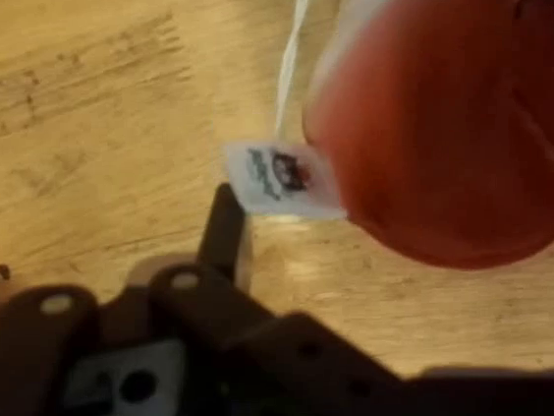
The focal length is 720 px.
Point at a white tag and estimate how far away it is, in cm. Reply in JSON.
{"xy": [270, 163], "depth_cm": 15.0}
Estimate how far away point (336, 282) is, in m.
0.248
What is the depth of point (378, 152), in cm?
13.8
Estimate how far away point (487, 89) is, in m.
0.131
